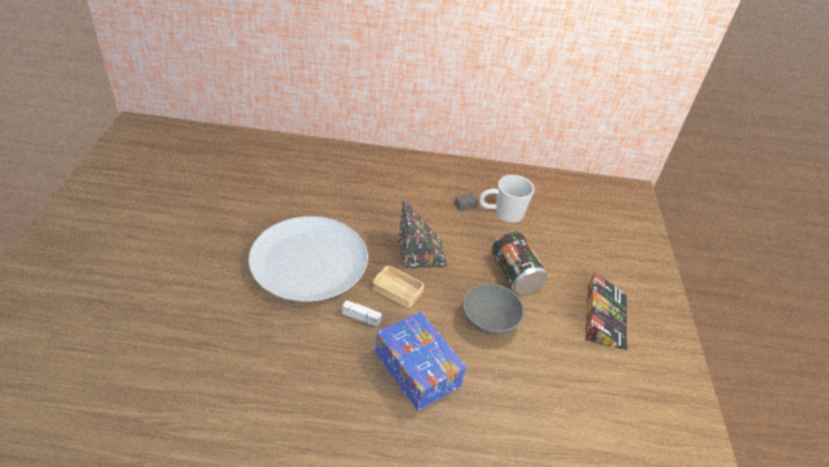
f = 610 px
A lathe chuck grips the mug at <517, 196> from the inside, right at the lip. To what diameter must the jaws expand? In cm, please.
About 7.2 centimeters.
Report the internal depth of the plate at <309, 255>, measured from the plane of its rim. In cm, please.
About 1.7 centimeters.
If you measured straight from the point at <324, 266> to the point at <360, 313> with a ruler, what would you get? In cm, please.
About 14.8 centimeters.
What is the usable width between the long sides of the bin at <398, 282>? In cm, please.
About 5.1 centimeters.
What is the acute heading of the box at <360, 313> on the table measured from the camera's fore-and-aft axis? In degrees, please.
About 74°.
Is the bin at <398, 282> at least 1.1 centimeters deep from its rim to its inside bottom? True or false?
True.
